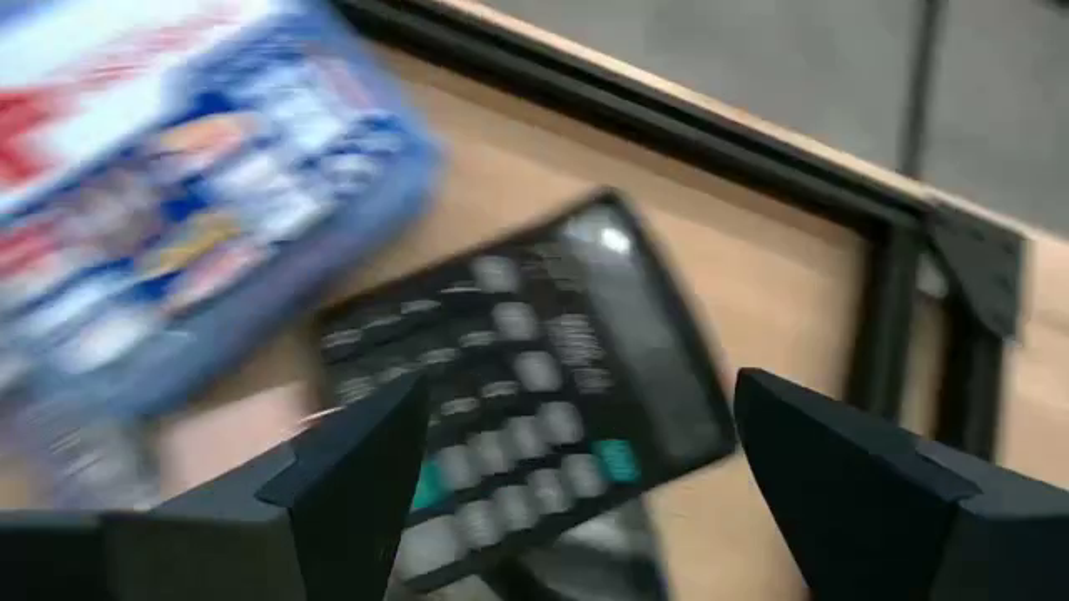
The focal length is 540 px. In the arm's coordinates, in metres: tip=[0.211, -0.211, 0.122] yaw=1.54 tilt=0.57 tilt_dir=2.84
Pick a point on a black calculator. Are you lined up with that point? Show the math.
Black calculator: pixel (535, 384)
Spot straight below the gripper: (514, 400)
Gap right in the picture ≈ 0.009 m
Gap up in the picture ≈ 0.006 m
Picture right, in the arm's axes = (cos(yaw), sin(yaw)) = (cos(1.54), sin(1.54)) = (0.031, 1.000)
Picture up, in the arm's axes = (-sin(yaw), cos(yaw)) = (-1.000, 0.031)
Move = gap right × picture right + gap up × picture up = 0.009 × (0.031, 1.000) + 0.006 × (-1.000, 0.031) = (-0.006, 0.009) m
Target = tip + move = (0.211, -0.211) + (-0.006, 0.009) = (0.205, -0.202) m
Length of the move = √((-0.006)² + 0.009²) = 0.011 m
Lined up (within 0.02 m)? 0.011 < 0.02, so yes
